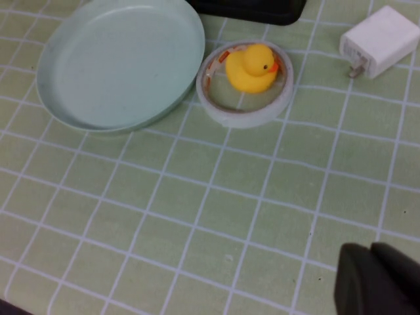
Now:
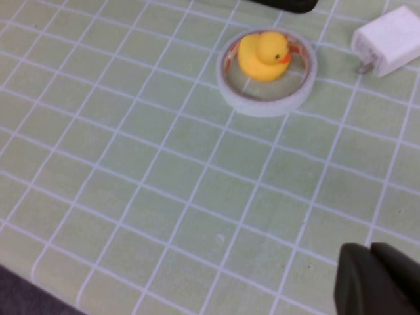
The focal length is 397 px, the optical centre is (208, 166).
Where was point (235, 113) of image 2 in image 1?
[231, 131]
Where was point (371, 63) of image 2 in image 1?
[362, 66]
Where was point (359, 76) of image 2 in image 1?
[351, 80]
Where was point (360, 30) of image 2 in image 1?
[346, 35]
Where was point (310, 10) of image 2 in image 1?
[296, 21]
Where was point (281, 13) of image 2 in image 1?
[267, 27]
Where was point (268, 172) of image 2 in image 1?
[270, 186]
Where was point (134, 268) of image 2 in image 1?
[146, 297]
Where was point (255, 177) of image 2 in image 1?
[257, 193]
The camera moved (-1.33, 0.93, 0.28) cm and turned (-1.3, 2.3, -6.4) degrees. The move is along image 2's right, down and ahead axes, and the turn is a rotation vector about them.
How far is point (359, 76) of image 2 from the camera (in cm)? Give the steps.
In image 1: (351, 80)
Lens distortion: small
Corrected for the turn = (351, 80) rotated by (1.3, -2.3, 6.4) degrees = (343, 87)
Parallax in x = 343 - 359 = -16 px
Pixels from centre = 343 - 208 = 135 px
Depth = (focal length · move right - pixels from centre · move ahead) / parallax = (397 · (-1.33) - 135 · 0.28) / (-16) = (-528.01 - 37.8) / (-16) = -565.81 / (-16) = 35.4 cm
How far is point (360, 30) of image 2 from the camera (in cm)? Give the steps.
In image 1: (346, 35)
Lens distortion: small
Corrected for the turn = (346, 35) rotated by (1.3, -2.3, 6.4) degrees = (343, 42)
Parallax in x = 343 - 360 = -17 px
Pixels from centre = 343 - 208 = 135 px
Depth = (focal length · move right - pixels from centre · move ahead) / parallax = (397 · (-1.33) - 135 · 0.28) / (-17) = (-528.01 - 37.8) / (-17) = -565.81 / (-17) = 33.3 cm
